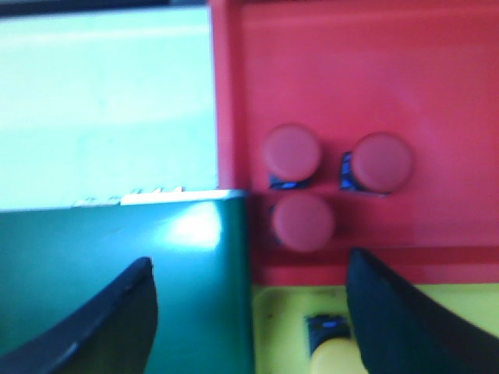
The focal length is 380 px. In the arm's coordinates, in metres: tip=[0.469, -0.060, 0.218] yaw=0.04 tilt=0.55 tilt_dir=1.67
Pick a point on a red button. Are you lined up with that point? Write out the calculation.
Red button: at (302, 218)
Spot straight below the gripper: (264, 264)
Offset right in the image ≈ 0.024 m
Offset up in the image ≈ 0.029 m
Image right, in the arm's axes = (cos(yaw), sin(yaw)) = (cos(0.04), sin(0.04)) = (0.999, 0.040)
Image up, in the arm's axes = (-sin(yaw), cos(yaw)) = (-0.040, 0.999)
Move = offset right × image right + offset up × image up = 0.024 × (0.999, 0.040) + 0.029 × (-0.040, 0.999) = (0.023, 0.030) m
Target = tip + move = (0.469, -0.060) + (0.023, 0.030) = (0.492, -0.030) m
Length of the move = √(0.023² + 0.030²) = 0.038 m
Lined up (within 0.02 m)? 0.038 ≥ 0.02, so no
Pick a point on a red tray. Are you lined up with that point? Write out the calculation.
Red tray: at (351, 69)
Spot straight below the gripper: (264, 264)
Offset right in the image ≈ 0.076 m
Offset up in the image ≈ 0.157 m
Image right, in the arm's axes = (cos(yaw), sin(yaw)) = (cos(0.04), sin(0.04)) = (0.999, 0.040)
Image up, in the arm's axes = (-sin(yaw), cos(yaw)) = (-0.040, 0.999)
Move = offset right × image right + offset up × image up = 0.076 × (0.999, 0.040) + 0.157 × (-0.040, 0.999) = (0.070, 0.160) m
Target = tip + move = (0.469, -0.060) + (0.070, 0.160) = (0.539, 0.100) m
Length of the move = √(0.070² + 0.160²) = 0.175 m
Lined up (within 0.02 m)? 0.175 ≥ 0.02, so no
